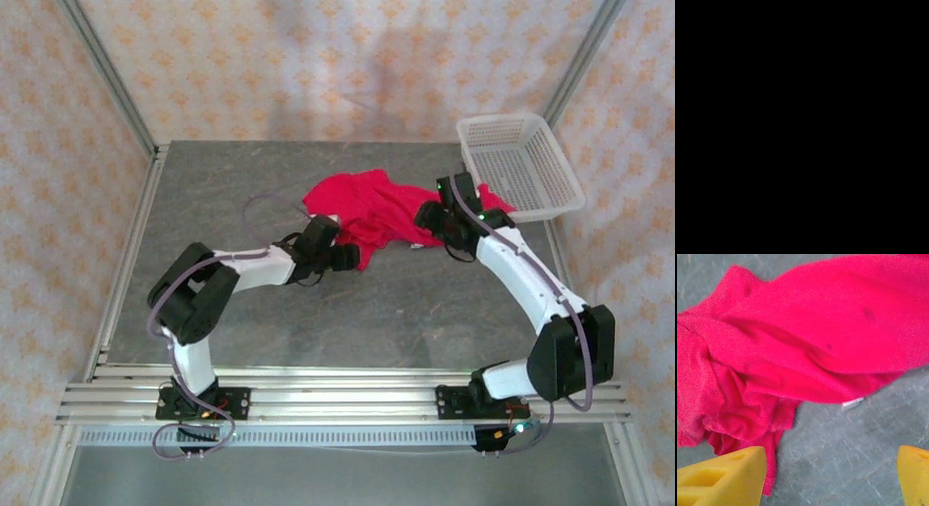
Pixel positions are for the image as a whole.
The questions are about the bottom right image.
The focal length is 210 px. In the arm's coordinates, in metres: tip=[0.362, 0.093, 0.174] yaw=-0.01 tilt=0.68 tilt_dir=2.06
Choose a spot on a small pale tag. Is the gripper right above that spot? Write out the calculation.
Small pale tag: at (853, 403)
Going straight down, the gripper lands at: (879, 424)
Error right in the picture ~ -0.030 m
Error up in the picture ~ 0.024 m
Picture right, in the arm's axes = (cos(yaw), sin(yaw)) = (cos(-0.01), sin(-0.01)) = (1.000, -0.010)
Picture up, in the arm's axes = (-sin(yaw), cos(yaw)) = (0.010, 1.000)
Move = error right * picture right + error up * picture up = -0.030 * (1.000, -0.010) + 0.024 * (0.010, 1.000) = (-0.030, 0.024) m
New position = tip + move = (0.362, 0.093) + (-0.030, 0.024) = (0.332, 0.117) m
Distance to move = sqrt((-0.030)**2 + 0.024**2) = 0.038 m
Lined up (within 0.02 m)? 0.038 >= 0.02, so no
